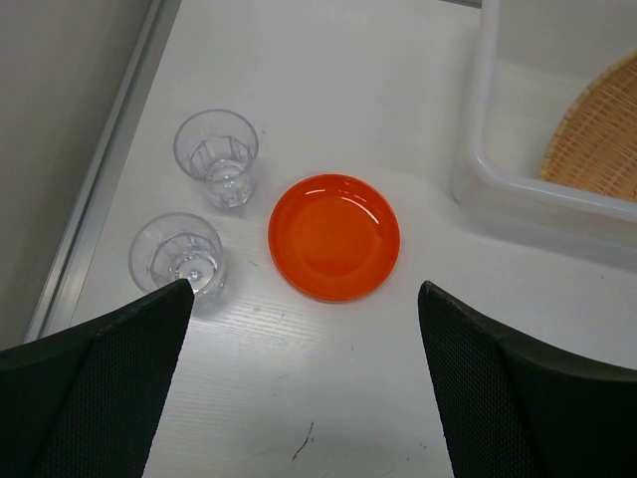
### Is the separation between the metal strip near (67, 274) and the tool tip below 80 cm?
Yes.

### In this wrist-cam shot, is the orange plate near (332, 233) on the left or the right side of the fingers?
right

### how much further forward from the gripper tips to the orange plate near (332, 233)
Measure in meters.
0.217

